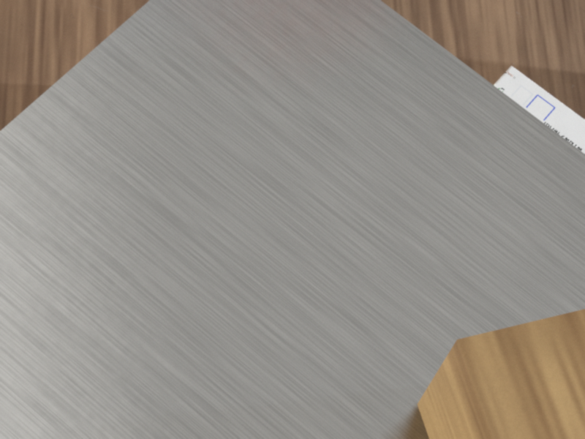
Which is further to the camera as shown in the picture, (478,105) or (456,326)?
(478,105)

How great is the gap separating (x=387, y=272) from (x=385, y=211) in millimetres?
20

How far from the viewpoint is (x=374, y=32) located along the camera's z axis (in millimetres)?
455

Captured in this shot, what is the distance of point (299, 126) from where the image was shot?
0.436 meters

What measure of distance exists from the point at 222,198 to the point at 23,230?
57 millimetres

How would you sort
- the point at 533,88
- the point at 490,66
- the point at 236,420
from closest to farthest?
the point at 236,420 → the point at 533,88 → the point at 490,66

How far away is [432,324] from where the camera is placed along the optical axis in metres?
0.413

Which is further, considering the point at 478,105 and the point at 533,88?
the point at 533,88

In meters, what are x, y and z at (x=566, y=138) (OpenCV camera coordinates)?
(0.115, -0.034, 0.620)

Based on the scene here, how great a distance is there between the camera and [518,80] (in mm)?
630

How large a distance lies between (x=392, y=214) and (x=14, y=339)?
0.113 meters

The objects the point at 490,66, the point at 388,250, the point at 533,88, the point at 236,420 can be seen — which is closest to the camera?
the point at 236,420

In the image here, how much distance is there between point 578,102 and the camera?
778mm

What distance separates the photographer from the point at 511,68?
63.2 cm

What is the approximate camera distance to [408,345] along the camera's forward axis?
409 mm

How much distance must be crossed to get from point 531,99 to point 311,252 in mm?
237

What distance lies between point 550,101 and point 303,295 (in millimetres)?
251

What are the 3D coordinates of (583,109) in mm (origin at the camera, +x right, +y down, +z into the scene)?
(152, -58, 776)

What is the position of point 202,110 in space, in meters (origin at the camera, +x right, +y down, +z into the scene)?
(-0.026, -0.032, 0.434)

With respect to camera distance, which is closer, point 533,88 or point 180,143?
point 180,143

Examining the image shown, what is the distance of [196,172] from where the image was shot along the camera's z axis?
1.394 ft

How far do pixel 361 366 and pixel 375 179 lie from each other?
0.059 metres

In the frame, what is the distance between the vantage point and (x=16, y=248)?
407mm
